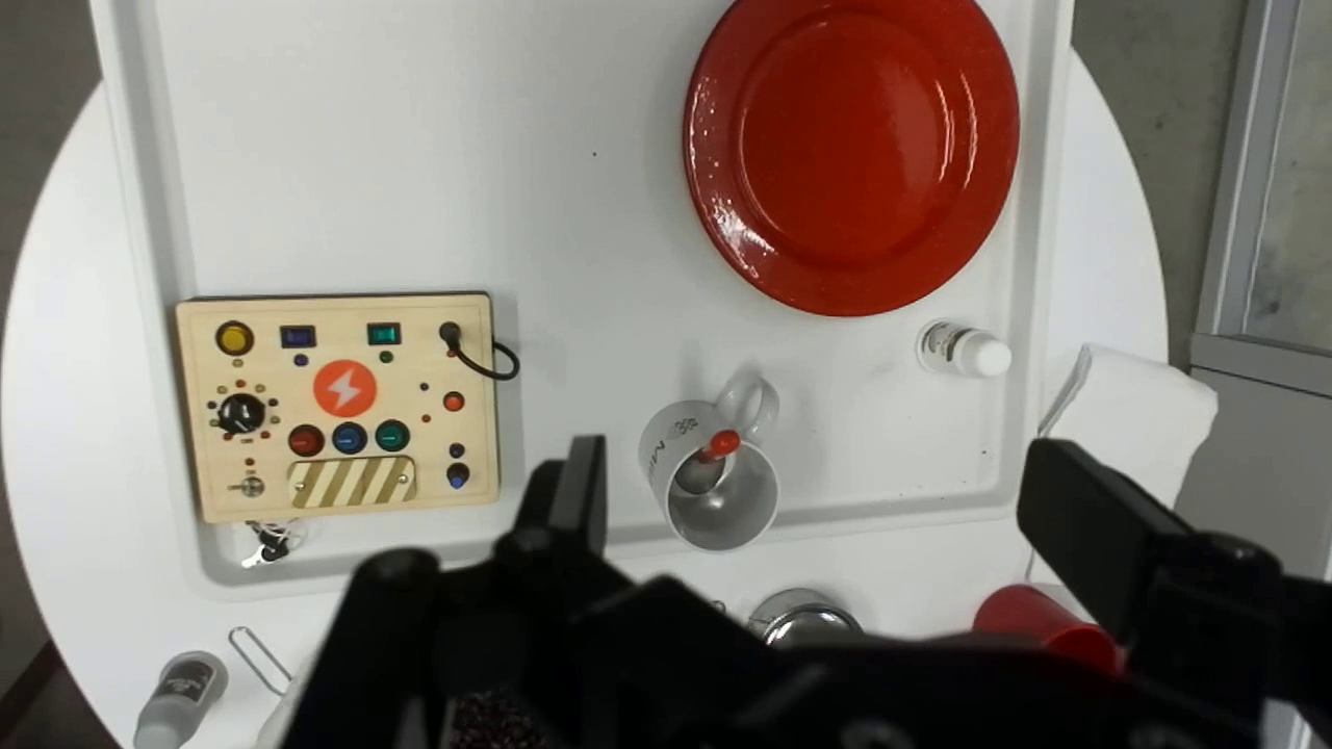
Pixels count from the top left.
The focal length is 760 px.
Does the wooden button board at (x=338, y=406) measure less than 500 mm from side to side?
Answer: yes
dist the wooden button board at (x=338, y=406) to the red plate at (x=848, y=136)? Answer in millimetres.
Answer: approx. 405 mm
